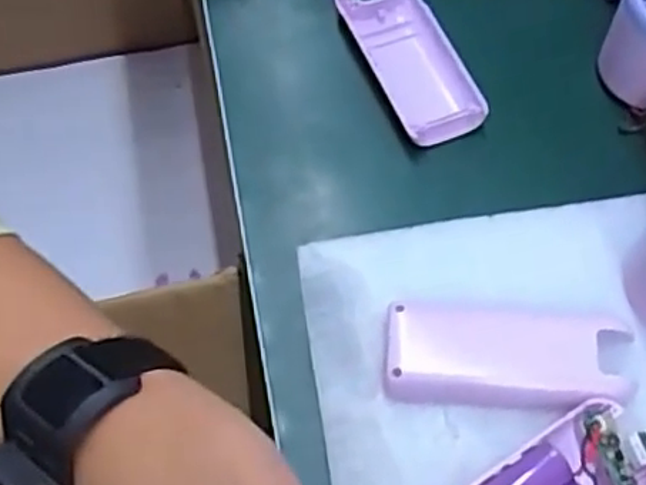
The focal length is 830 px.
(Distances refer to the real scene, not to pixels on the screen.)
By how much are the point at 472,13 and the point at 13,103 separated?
0.591m

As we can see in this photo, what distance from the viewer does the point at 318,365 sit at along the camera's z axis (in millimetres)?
354

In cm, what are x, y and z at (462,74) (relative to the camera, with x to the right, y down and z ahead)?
(7.1, -8.5, 41.2)

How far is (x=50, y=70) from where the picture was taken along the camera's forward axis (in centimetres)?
87.8

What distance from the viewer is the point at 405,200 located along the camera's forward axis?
0.391m

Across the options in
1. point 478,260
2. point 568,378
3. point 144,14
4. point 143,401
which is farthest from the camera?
point 144,14

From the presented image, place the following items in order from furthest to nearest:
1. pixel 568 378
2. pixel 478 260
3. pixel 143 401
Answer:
pixel 478 260 > pixel 568 378 > pixel 143 401

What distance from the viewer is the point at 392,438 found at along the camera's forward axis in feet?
1.121

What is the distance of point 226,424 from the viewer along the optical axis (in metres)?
0.258

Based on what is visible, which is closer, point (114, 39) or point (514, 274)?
point (514, 274)

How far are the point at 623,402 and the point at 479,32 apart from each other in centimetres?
22.4

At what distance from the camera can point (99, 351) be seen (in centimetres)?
28.0

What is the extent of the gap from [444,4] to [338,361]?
0.721ft

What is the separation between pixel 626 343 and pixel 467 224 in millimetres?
89

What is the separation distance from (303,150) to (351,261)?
0.228 ft

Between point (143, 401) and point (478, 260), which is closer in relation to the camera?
point (143, 401)

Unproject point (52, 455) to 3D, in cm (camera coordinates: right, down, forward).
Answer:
(-8.3, 6.6, 26.6)

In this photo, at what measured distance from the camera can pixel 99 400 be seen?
0.263 m

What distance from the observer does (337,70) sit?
0.436 metres

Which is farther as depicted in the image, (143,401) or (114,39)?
(114,39)

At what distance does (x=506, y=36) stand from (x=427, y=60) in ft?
0.196

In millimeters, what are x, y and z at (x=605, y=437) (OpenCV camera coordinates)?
(111, 76, 313)

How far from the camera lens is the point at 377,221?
0.384 metres
